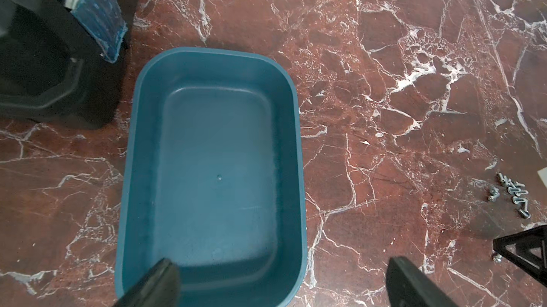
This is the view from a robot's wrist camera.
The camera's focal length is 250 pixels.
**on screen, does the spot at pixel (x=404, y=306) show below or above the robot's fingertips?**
Below

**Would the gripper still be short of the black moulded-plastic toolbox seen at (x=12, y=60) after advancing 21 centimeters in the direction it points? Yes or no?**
No

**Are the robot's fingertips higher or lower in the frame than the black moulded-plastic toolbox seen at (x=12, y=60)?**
Lower

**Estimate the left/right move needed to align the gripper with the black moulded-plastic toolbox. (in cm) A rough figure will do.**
Left: 16 centimeters

